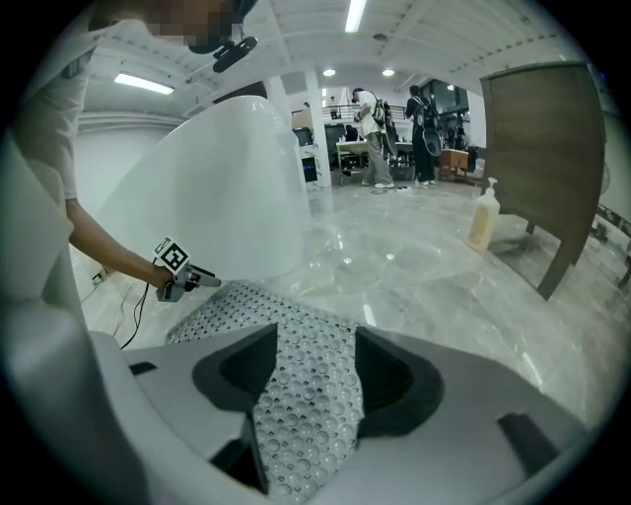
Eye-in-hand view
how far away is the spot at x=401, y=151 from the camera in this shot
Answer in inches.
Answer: around 101.1 inches
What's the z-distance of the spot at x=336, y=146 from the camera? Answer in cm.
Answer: around 236.8 centimeters
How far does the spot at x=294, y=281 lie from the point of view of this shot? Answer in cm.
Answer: around 49.5 centimeters
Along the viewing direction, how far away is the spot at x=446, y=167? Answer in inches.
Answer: around 102.5 inches
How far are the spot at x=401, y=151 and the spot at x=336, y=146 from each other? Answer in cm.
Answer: around 148.0 centimeters
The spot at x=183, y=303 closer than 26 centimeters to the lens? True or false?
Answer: false
